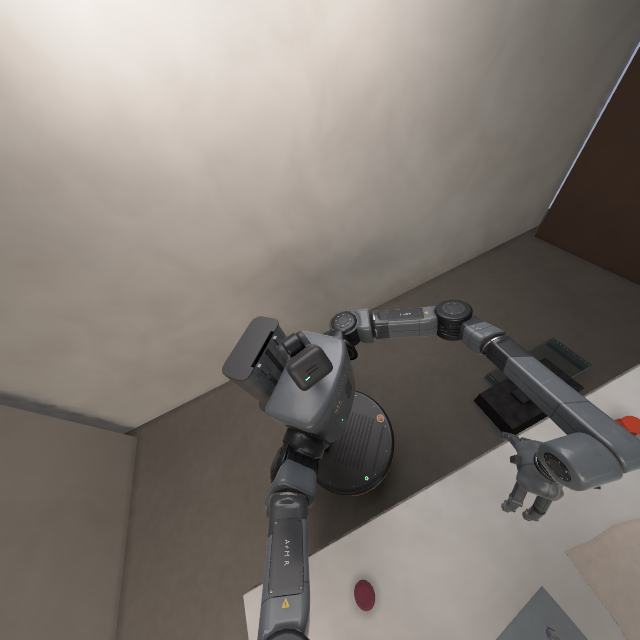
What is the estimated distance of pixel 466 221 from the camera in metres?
1.965

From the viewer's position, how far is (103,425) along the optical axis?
6.332 ft

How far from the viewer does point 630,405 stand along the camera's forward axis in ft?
2.730

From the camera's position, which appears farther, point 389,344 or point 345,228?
point 389,344

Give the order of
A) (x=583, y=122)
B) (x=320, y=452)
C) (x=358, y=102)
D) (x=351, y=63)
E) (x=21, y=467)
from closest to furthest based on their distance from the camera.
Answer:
(x=320, y=452)
(x=351, y=63)
(x=358, y=102)
(x=21, y=467)
(x=583, y=122)

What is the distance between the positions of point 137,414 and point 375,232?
2460mm

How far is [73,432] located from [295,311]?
1750 mm

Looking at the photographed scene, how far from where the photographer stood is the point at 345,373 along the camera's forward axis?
71.9 centimetres

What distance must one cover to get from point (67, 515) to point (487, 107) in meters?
3.452

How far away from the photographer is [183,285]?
1380 millimetres

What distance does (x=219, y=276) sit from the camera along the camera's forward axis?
1431mm

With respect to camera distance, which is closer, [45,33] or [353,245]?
[45,33]

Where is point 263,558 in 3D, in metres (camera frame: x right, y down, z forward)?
(-0.336, 1.418, 1.384)

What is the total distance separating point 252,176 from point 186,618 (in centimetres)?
242.3

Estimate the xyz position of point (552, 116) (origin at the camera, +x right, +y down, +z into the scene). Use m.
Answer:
(1.583, -1.385, 1.585)

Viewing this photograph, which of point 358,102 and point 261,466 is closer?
point 358,102

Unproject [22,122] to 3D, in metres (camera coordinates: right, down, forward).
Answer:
(-0.995, -0.661, 0.779)

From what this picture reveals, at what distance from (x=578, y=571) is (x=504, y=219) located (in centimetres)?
242.2

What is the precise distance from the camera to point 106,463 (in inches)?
67.53

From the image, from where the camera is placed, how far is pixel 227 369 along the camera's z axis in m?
0.642

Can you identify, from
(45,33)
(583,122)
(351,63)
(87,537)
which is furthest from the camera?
(583,122)

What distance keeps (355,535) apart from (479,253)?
8.501 feet

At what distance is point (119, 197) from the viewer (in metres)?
1.002
